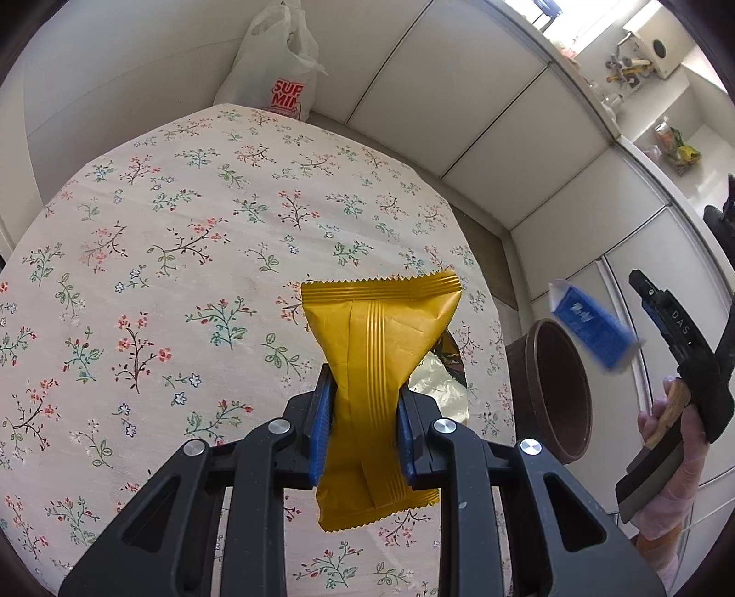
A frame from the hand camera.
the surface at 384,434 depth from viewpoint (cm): 9.7
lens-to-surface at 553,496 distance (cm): 4.9
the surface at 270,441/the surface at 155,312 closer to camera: surface at 270,441
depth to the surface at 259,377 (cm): 19.8
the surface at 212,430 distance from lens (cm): 16.2
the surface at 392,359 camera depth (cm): 10.6
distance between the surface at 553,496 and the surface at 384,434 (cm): 6.5
